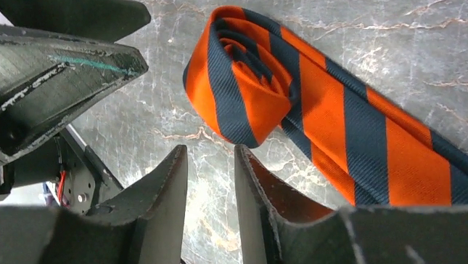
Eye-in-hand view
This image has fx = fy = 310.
sideways move needed to align with the small loose roll near (x=245, y=81)?
Answer: Right: 0.7 in
What is the depth value of the small loose roll near (x=245, y=81)?
1) 6.1 in
2) 4.0 in
Answer: 1) 6.1 in
Relative to the gripper, how far over to the left or right is the flat remainder near (x=372, y=143)?
1) left: 3.0 in
2) right: 3.0 in
Answer: 2) right: 3.0 in
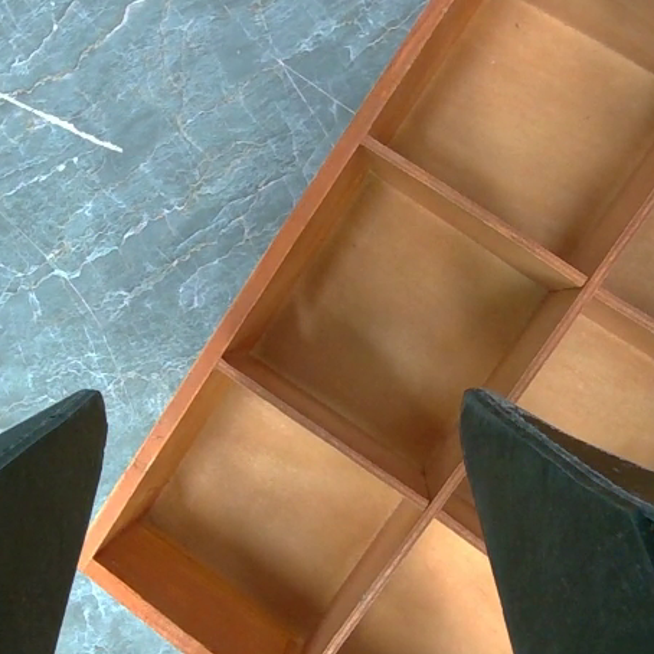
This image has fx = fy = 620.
sideways move needed to align with the tray near (x=257, y=291)?
Answer: Left: 0.3 in
What is the depth value of the tray near (x=257, y=291)?
1) 14.8 in
2) 2.2 in
3) 4.2 in
4) 7.9 in
Answer: 4) 7.9 in
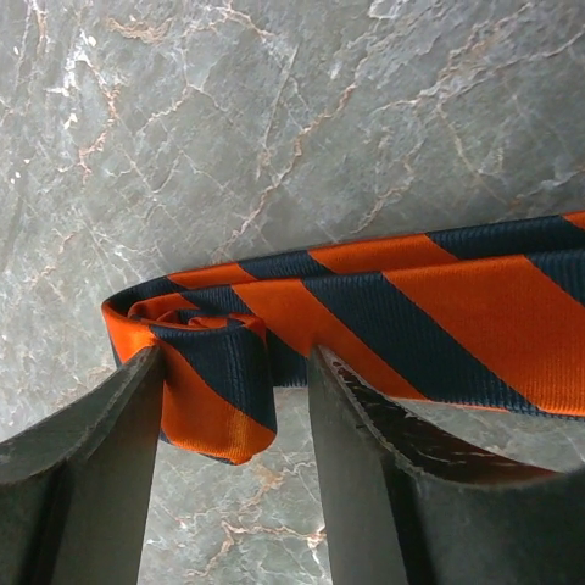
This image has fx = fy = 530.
What is the depth value of the small roll near (x=211, y=366)?
1) 2.9 in
2) 5.6 in
Answer: 2) 5.6 in
